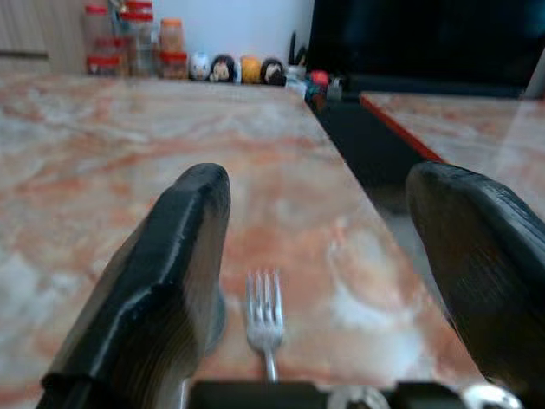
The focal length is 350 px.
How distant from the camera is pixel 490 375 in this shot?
0.069 m

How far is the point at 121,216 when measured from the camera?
0.318 metres

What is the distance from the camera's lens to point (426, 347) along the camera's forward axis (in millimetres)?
222

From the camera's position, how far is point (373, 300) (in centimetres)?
25.3

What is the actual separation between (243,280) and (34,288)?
141mm

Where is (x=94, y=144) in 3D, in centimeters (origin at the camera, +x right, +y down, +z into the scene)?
(-23.1, -7.8, 44.9)

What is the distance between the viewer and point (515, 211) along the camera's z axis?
66mm

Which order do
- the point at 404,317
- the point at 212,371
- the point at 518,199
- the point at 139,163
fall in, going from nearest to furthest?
the point at 518,199, the point at 212,371, the point at 404,317, the point at 139,163

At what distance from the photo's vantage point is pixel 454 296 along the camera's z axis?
0.257ft

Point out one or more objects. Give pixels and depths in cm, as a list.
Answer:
- fork [264, 318]: 22.9 cm
- marbled counter [128, 152]: 43.6 cm

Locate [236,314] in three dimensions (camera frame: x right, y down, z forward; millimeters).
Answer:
(-24, 72, 231)

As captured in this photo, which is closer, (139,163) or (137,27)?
(139,163)

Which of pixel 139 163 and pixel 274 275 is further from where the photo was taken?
pixel 139 163

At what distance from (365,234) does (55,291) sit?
250 mm

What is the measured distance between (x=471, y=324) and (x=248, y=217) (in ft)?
0.874

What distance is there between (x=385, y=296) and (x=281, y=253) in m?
0.087

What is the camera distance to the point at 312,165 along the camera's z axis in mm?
447

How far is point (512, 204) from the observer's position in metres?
0.068
